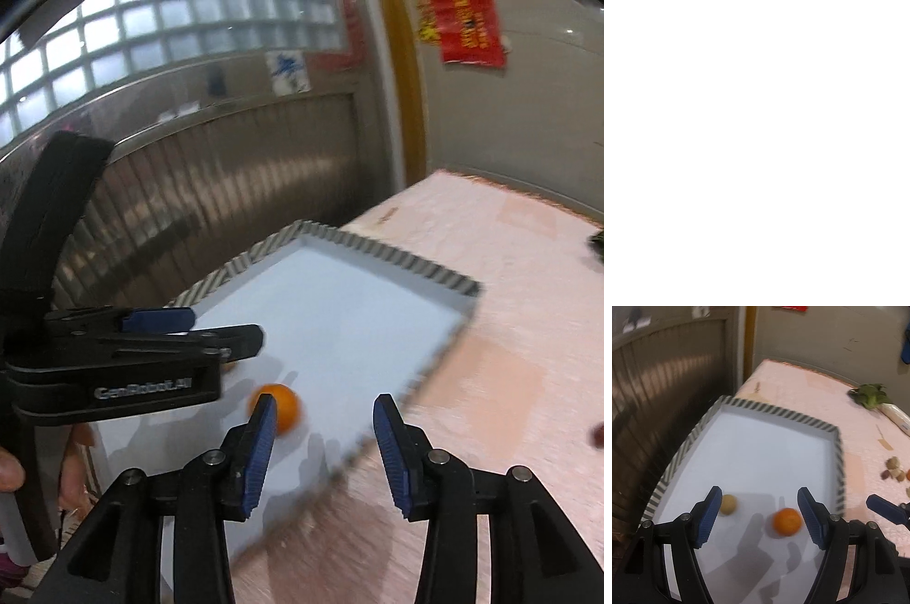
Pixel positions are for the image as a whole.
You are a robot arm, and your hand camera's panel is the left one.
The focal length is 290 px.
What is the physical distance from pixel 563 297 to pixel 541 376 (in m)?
0.123

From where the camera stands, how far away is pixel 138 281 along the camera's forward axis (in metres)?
0.352

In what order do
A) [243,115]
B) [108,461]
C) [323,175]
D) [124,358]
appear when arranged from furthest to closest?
[323,175], [243,115], [108,461], [124,358]

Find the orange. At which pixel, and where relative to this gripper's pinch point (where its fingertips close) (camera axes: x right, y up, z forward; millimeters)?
(288, 411), offset (-18, -19, 43)

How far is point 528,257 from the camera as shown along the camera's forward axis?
268mm

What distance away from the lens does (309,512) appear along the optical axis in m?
0.135

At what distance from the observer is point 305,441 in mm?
173

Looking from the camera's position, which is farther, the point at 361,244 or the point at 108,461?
the point at 361,244

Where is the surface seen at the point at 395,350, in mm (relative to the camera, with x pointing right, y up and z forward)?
(72, -37, 213)

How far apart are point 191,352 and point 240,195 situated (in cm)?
38.2

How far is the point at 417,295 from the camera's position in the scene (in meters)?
0.251

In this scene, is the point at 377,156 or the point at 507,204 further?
the point at 377,156

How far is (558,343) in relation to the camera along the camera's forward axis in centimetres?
17.4

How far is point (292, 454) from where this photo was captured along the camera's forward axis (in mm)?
167

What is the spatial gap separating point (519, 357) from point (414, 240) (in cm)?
19.8

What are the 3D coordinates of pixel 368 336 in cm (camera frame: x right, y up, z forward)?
(5.4, -2.8, 23.0)

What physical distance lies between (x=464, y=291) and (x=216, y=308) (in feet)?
0.807

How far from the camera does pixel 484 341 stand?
19.9cm
